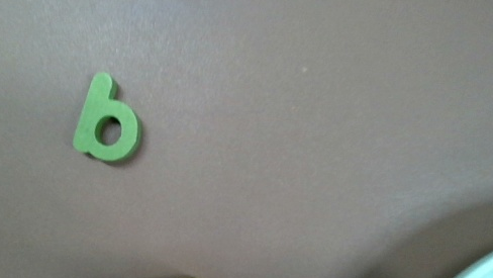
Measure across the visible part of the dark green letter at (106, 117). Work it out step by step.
Physical span ≈ 2.5 cm
Edges: (82, 110), (142, 129)
Span in the image = √((142 - 82)² + (129 - 110)²) = 63 px
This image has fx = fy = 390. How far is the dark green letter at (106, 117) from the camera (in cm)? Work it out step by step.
Distance from the camera = focal length · physical span / span in the image = 390 · 2.5 / 63 = 15.5 cm
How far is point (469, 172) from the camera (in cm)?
15.5
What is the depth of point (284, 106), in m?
0.16
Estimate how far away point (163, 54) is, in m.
0.16
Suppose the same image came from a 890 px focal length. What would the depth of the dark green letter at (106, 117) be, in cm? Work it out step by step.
Distance from the camera = focal length · physical span / span in the image = 890 · 2.5 / 63 = 35.3 cm
